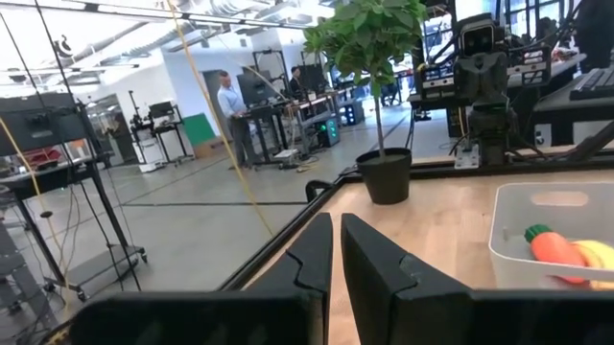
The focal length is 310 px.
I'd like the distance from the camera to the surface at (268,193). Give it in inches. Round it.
143 inches.
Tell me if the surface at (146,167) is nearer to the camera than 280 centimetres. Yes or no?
No.
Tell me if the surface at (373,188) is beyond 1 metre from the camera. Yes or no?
No.
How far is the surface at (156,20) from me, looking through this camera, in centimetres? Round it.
512 centimetres.
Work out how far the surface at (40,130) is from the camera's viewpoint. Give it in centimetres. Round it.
216 centimetres.
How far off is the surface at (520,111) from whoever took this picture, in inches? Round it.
36 inches.
